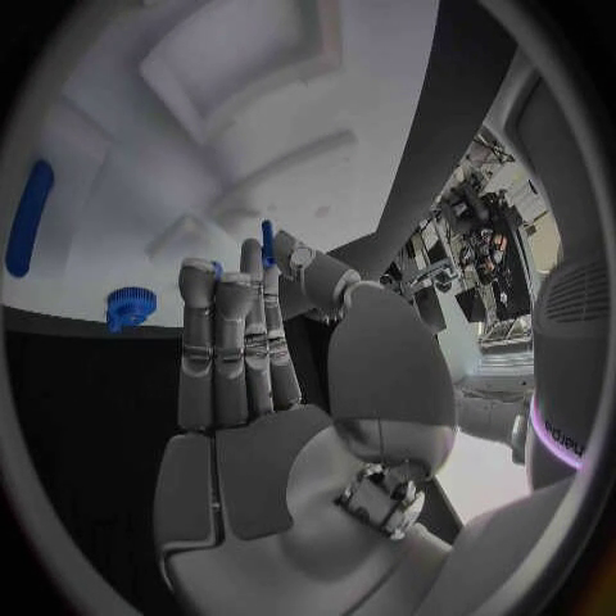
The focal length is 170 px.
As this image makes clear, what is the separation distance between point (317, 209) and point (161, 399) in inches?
29.28

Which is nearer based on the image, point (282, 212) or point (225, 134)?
point (225, 134)

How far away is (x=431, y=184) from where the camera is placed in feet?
0.532

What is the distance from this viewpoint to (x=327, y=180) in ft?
0.393

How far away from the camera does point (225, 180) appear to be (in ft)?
0.307

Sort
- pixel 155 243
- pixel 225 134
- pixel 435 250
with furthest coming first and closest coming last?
pixel 435 250 > pixel 155 243 > pixel 225 134

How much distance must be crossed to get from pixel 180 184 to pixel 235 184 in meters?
0.036

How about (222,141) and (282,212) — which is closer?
(222,141)

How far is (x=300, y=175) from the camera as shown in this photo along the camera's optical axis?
0.351ft

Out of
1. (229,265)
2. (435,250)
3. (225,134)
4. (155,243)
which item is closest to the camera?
(225,134)

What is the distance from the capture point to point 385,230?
25.5 centimetres

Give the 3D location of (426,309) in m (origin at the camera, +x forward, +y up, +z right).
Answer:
(1.145, -0.016, 0.962)

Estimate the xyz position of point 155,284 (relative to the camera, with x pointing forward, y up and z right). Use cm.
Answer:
(14.9, 2.1, -16.4)

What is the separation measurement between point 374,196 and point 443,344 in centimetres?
343.5

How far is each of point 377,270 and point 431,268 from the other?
0.968m

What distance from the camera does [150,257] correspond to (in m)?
0.115

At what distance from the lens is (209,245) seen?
140mm

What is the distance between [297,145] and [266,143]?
2.0 cm

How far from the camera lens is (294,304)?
52.8 centimetres

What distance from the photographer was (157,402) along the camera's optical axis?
0.472 m

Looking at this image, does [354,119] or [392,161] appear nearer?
[354,119]

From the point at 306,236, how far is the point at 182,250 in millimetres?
128

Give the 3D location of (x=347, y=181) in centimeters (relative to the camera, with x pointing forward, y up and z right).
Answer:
(12.8, 8.5, 3.7)
